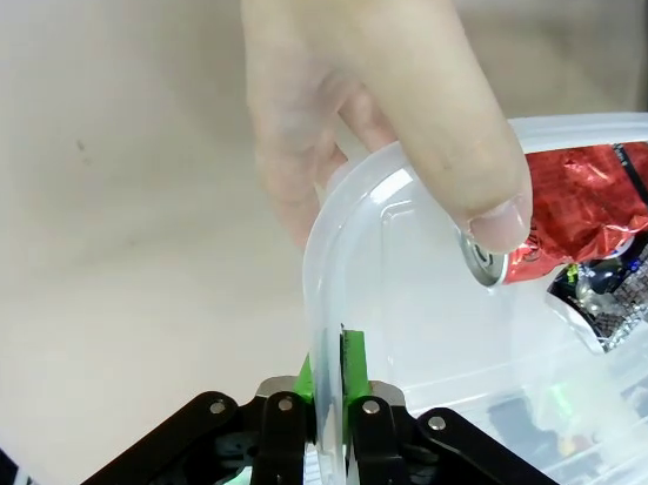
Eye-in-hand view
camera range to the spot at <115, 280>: 0.342m
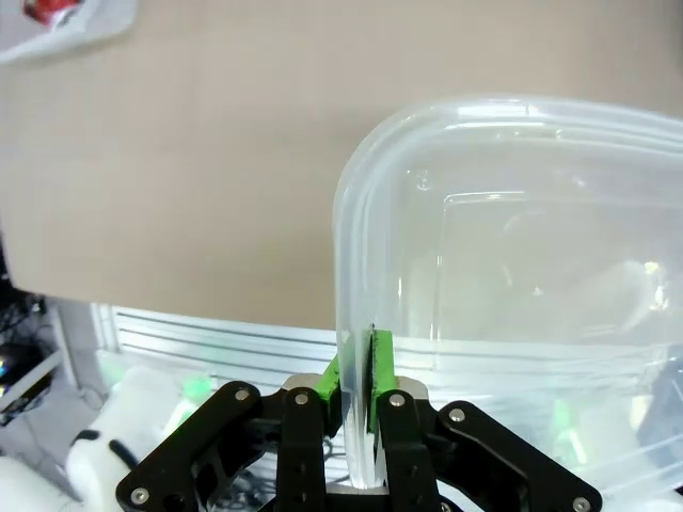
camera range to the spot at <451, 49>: 0.302m
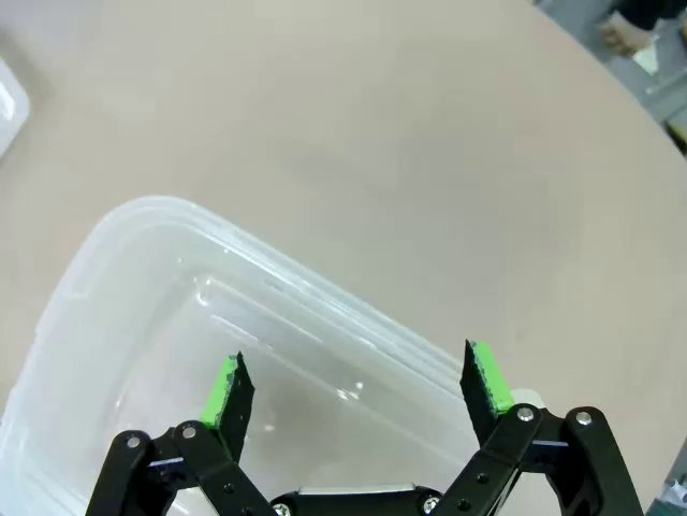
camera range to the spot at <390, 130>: 0.270m
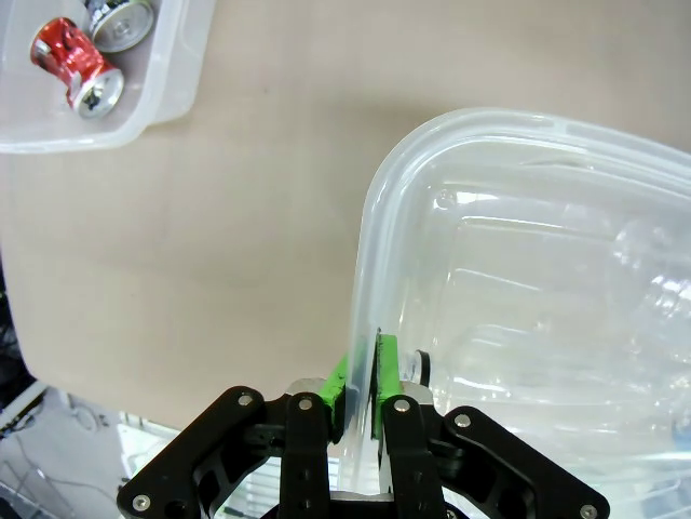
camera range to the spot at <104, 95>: 0.256m
